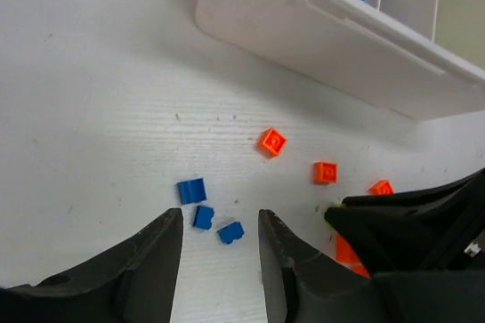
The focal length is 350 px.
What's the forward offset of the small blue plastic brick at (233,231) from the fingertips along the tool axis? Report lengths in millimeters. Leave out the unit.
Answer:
43
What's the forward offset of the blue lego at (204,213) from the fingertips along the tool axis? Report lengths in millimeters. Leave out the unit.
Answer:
49
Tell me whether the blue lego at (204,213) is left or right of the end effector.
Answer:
left
